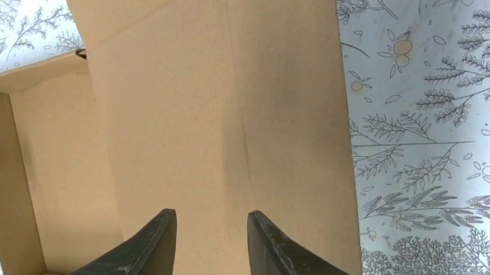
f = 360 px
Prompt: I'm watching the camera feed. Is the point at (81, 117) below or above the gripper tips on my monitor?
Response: Above.

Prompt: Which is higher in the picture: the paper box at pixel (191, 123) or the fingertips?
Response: The paper box at pixel (191, 123).

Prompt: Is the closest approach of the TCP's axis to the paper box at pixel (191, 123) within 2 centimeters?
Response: No.

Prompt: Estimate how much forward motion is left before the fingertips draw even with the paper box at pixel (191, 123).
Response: Approximately 10.2 centimeters.

